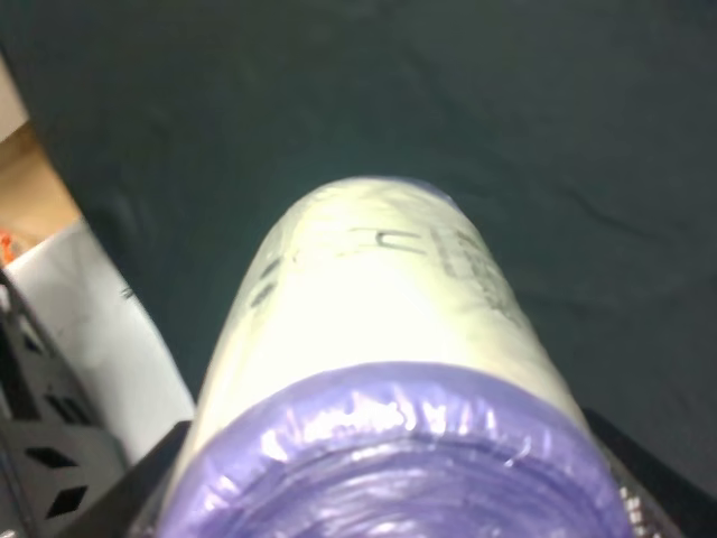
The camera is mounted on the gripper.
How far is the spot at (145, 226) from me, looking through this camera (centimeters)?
About 42.7 centimeters.
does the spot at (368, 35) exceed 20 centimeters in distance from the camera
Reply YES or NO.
YES
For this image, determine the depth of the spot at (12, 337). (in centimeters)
The spot at (12, 337) sits about 53.2 centimeters away.
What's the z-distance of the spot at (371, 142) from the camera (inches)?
15.2 inches from the camera.
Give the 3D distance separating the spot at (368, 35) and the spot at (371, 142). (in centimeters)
It's about 6.2 centimeters.
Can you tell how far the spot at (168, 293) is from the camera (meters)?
I'd say 0.419 meters.
